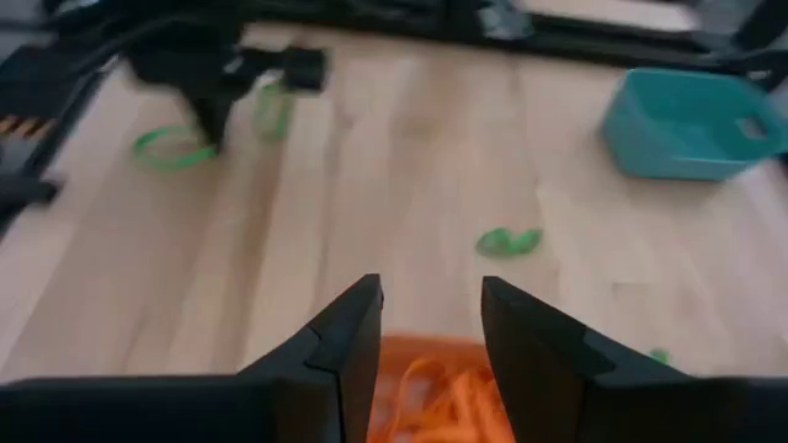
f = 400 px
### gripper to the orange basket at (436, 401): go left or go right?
right

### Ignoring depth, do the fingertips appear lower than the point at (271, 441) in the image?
no

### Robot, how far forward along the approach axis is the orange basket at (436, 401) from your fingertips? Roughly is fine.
approx. 3in

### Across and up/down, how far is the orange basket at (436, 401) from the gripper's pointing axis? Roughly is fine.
right: 1in, down: 5in

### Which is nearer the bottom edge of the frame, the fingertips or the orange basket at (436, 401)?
the orange basket at (436, 401)

